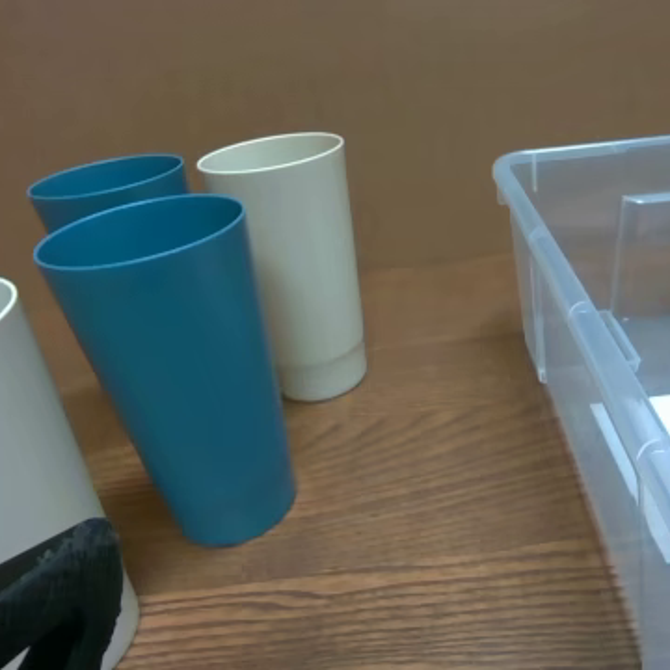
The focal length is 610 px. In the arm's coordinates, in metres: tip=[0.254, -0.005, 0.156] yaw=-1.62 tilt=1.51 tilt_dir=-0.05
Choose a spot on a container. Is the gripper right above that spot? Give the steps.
Container: at (633, 207)
Going straight down, the gripper lands: below the picture
Gap right in the picture ≈ 0.148 m
Gap up in the picture ≈ 0.359 m
Picture right, in the arm's axes = (cos(yaw), sin(yaw)) = (cos(-1.62), sin(-1.62)) = (-0.049, -0.999)
Picture up, in the arm's axes = (-sin(yaw), cos(yaw)) = (0.999, -0.049)
Move = gap right × picture right + gap up × picture up = 0.148 × (-0.049, -0.999) + 0.359 × (0.999, -0.049) = (0.351, -0.165) m
Goal = tip + move = (0.254, -0.005) + (0.351, -0.165) = (0.605, -0.170) m
Length of the move = √(0.351² + (-0.165)²) = 0.388 m
Lined up (within 0.02 m)? 0.388 ≥ 0.02, so no
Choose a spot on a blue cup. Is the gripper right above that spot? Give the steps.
Blue cup: at (146, 267)
Going straight down, the gripper lands: below the picture
Gap right in the picture ≈ -0.105 m
Gap up in the picture ≈ 0.147 m
Picture right, in the arm's axes = (cos(yaw), sin(yaw)) = (cos(-1.62), sin(-1.62)) = (-0.049, -0.999)
Picture up, in the arm's axes = (-sin(yaw), cos(yaw)) = (0.999, -0.049)
Move = gap right × picture right + gap up × picture up = -0.105 × (-0.049, -0.999) + 0.147 × (0.999, -0.049) = (0.152, 0.098) m
Goal = tip + move = (0.254, -0.005) + (0.152, 0.098) = (0.406, 0.093) m
Length of the move = √(0.152² + 0.098²) = 0.181 m
Lined up (within 0.02 m)? 0.181 ≥ 0.02, so no
